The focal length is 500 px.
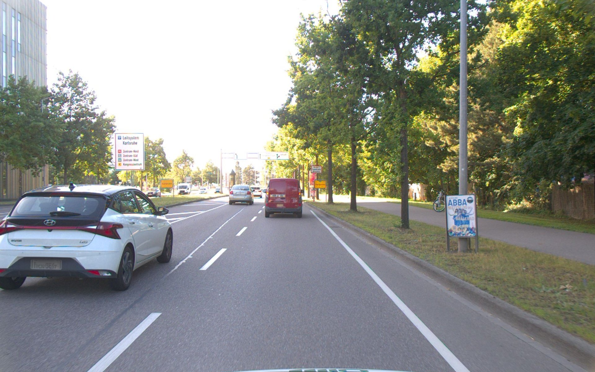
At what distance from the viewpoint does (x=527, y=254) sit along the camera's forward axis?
10.1 meters

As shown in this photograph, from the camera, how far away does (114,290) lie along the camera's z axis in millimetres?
6583

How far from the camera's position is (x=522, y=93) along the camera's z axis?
17.4 meters

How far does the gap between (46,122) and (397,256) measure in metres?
41.8

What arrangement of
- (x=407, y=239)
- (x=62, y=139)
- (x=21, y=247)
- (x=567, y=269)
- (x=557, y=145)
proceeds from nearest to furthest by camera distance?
(x=21, y=247)
(x=567, y=269)
(x=407, y=239)
(x=557, y=145)
(x=62, y=139)

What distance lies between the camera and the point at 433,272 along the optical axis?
8578 millimetres

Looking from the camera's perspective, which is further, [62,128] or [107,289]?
[62,128]

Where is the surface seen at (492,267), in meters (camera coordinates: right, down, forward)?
(3.16, 1.34, 8.30)

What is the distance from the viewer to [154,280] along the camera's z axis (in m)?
7.83

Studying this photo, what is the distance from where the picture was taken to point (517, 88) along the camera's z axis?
16.2 m

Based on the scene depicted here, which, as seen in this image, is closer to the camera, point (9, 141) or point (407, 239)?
point (407, 239)

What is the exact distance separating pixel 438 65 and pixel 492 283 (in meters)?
9.95

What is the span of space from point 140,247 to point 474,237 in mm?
8544

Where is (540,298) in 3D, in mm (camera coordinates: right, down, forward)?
(2928, 1351, 6160)

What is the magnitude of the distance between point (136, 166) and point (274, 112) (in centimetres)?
1096

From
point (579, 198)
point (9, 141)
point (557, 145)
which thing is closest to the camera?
point (557, 145)

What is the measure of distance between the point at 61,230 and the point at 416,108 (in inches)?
599

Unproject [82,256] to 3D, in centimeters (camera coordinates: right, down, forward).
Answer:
(-260, 83, 592)

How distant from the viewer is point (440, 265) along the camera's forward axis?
28.6 feet

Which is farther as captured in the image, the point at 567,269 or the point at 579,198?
the point at 579,198

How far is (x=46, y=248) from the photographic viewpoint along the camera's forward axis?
19.2ft

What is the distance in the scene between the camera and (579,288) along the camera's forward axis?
693cm

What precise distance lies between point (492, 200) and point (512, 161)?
2045 cm
